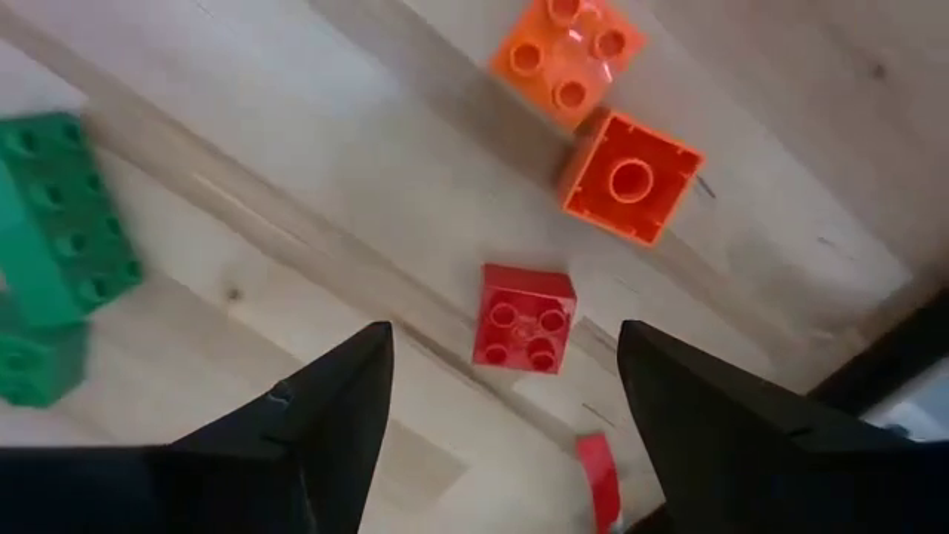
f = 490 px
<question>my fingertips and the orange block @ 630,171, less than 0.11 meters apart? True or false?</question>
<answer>True</answer>
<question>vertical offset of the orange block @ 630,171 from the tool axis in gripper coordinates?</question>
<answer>Up by 0.031 meters</answer>
